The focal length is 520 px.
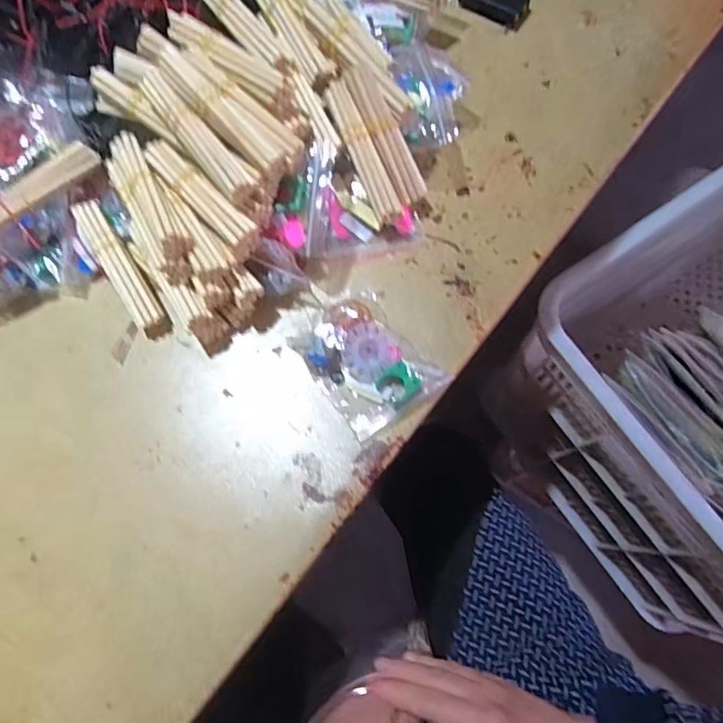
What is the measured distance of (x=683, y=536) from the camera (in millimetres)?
476

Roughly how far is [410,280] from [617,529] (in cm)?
42.9

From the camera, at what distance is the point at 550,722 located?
0.34 metres

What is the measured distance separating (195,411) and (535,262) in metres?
0.28

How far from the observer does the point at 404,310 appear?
392 mm

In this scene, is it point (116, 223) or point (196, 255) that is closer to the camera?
point (196, 255)

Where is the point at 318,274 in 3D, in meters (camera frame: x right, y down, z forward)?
(-0.034, -0.068, 0.405)

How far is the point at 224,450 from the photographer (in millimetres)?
364

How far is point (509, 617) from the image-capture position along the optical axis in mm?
477

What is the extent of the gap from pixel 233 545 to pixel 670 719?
308 mm

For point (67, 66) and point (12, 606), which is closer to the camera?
point (12, 606)

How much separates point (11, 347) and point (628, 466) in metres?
0.55

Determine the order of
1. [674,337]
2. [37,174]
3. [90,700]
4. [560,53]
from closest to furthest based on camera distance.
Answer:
[90,700]
[37,174]
[560,53]
[674,337]

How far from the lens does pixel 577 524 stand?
0.72 meters

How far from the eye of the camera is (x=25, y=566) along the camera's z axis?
0.35m

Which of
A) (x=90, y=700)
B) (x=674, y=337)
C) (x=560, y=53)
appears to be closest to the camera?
(x=90, y=700)

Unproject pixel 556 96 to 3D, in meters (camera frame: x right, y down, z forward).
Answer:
(0.167, -0.228, 0.445)

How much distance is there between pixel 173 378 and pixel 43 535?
135 mm

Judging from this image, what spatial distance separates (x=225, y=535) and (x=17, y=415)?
0.18 meters

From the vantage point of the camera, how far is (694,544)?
463 millimetres

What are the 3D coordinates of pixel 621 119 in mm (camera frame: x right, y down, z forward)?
(215, -200, 429)

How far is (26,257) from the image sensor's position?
402 millimetres

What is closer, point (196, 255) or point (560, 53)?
point (196, 255)
